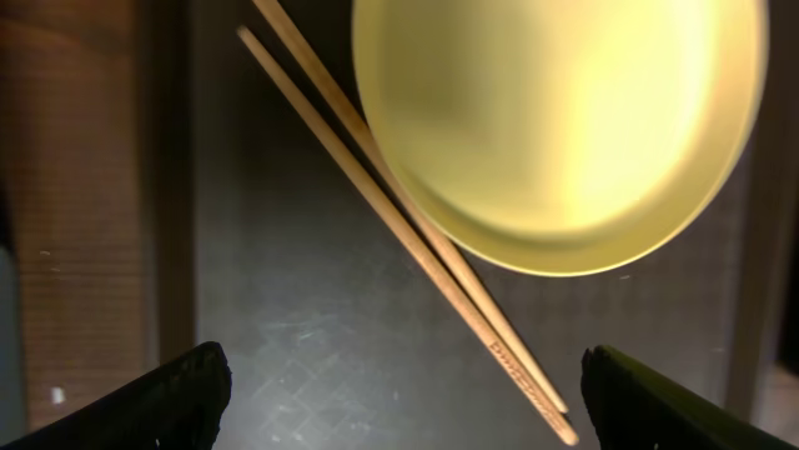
Give me the side offset to the yellow plate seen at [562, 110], measured from the fingertips.
[A] left by 8 cm
[B] right by 8 cm
Answer: B
Would you say the end effector should go up or down, in its camera view, to point directly at the yellow plate?
[A] up
[B] down
Answer: A
Along the gripper's pointing direction, how far is the fingertip plane from the yellow plate?
[A] 12 cm
[B] 25 cm
Answer: A
